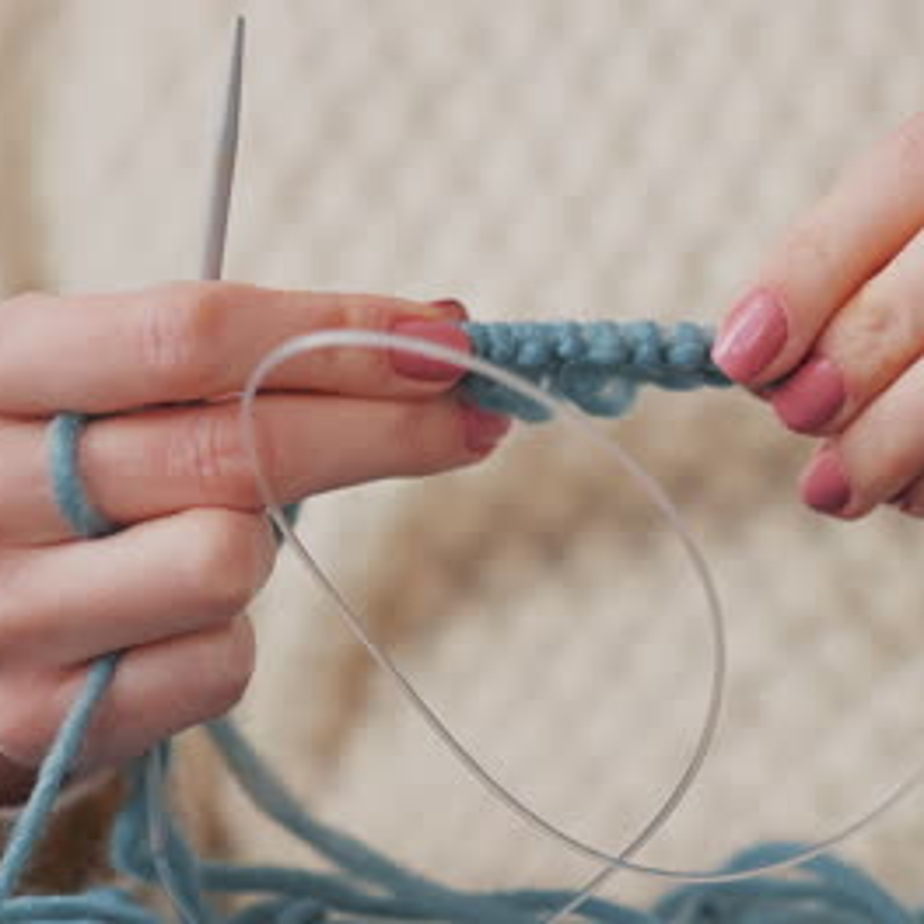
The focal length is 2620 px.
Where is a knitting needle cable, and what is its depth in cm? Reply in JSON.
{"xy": [712, 624], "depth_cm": 53.9}
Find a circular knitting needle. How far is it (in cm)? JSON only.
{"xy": [225, 162], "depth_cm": 43.4}
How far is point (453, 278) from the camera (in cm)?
55.9
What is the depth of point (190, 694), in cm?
44.0
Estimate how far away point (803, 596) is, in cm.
54.2
